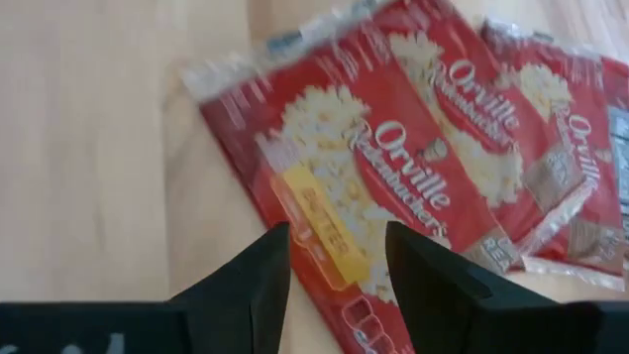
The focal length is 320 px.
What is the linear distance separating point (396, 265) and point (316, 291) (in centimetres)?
6.8

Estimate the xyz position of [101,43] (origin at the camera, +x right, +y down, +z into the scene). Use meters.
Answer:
(-0.101, -0.063, 0.150)

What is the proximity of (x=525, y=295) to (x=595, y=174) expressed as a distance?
22.3cm

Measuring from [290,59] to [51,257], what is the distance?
14.5cm

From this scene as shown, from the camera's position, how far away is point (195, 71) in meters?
0.162

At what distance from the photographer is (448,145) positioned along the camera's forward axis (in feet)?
0.588

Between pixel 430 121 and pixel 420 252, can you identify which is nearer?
pixel 420 252

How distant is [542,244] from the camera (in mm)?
198

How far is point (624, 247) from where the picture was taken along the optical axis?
0.721ft

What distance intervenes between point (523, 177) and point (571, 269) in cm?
6.9

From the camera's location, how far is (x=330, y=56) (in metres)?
0.177

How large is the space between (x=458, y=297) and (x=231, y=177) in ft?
0.376

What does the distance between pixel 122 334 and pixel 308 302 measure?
0.126 metres

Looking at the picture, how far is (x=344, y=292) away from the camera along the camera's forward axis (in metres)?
0.152

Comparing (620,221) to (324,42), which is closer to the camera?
(324,42)

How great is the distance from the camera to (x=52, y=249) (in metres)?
0.125

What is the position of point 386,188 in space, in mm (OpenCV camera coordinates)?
(37, 6, 164)

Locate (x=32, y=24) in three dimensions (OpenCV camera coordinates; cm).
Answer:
(-12.7, -6.9, 14.3)

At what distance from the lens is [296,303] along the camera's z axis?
150 mm

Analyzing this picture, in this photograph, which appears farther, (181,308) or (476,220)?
(476,220)

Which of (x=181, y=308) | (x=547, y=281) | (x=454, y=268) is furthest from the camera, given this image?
(x=547, y=281)

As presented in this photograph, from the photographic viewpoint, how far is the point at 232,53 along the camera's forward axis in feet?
0.561

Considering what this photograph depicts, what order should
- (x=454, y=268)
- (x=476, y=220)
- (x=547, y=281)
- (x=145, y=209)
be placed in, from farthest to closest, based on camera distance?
(x=547, y=281) → (x=476, y=220) → (x=145, y=209) → (x=454, y=268)
